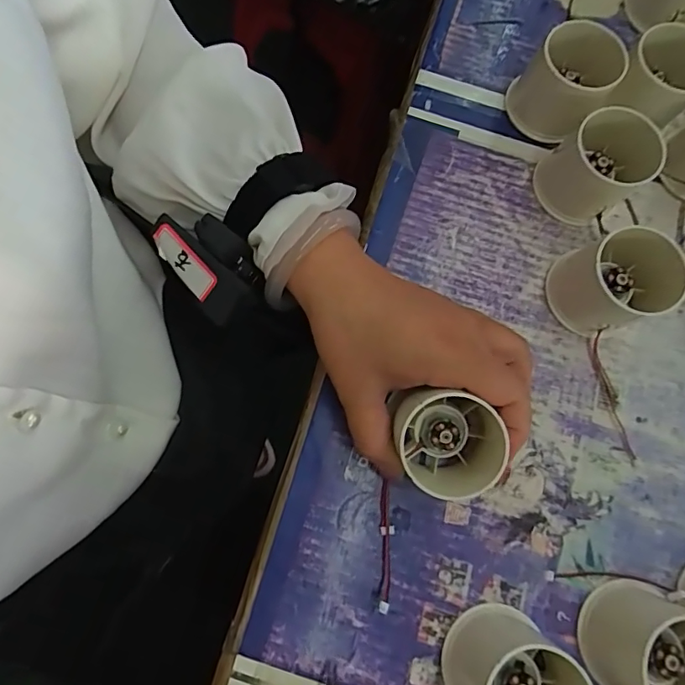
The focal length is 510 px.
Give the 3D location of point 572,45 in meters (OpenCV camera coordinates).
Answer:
(0.143, -0.186, 0.314)

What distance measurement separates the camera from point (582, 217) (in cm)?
32.7

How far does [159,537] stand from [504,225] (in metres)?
0.313

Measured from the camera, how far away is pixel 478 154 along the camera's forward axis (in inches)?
13.26

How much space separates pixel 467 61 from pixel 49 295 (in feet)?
1.019

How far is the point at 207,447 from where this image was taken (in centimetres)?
34.4

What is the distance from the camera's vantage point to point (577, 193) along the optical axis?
0.311 meters

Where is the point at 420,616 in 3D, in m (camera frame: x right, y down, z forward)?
(0.040, 0.144, 0.285)

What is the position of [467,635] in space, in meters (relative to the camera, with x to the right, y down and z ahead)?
(0.063, 0.149, 0.278)

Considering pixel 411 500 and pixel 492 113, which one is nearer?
pixel 411 500

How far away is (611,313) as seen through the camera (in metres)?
0.287

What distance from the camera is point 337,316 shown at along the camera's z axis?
0.860ft

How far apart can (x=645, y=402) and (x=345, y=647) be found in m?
0.221

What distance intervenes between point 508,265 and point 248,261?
0.541 feet

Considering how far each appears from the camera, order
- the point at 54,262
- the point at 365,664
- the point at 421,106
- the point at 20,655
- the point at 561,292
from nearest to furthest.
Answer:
the point at 54,262 < the point at 365,664 < the point at 561,292 < the point at 421,106 < the point at 20,655

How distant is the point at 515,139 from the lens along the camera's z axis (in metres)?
0.342

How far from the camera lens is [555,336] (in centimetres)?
32.1

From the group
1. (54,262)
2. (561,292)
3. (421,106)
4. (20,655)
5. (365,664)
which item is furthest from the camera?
(20,655)

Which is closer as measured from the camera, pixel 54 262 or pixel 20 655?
pixel 54 262

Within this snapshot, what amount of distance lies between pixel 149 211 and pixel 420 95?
7.73 inches

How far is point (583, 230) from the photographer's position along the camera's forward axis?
1.096 feet

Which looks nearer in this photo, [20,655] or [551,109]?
[551,109]

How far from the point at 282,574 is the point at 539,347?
0.198 meters
